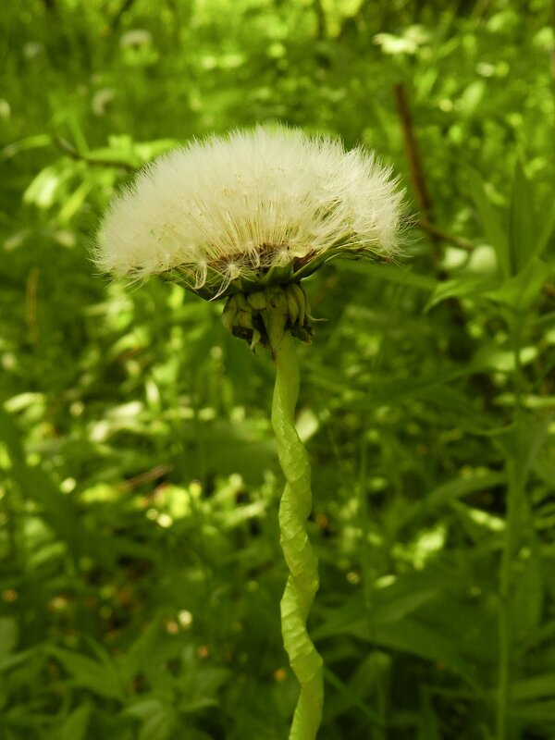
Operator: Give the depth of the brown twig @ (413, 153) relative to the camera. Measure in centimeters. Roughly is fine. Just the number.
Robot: 47
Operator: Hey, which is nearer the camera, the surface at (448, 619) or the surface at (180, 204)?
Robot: surface at (180, 204)
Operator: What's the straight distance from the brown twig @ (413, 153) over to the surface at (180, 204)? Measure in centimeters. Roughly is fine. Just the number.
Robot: 26
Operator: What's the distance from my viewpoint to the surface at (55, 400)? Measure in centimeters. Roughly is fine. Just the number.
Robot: 52
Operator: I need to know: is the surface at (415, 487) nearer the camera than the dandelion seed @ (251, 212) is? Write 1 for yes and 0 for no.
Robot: 0
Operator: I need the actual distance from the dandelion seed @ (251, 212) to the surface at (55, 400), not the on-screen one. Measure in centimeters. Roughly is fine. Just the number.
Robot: 31
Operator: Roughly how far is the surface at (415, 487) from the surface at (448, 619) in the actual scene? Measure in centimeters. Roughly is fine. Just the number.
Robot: 13
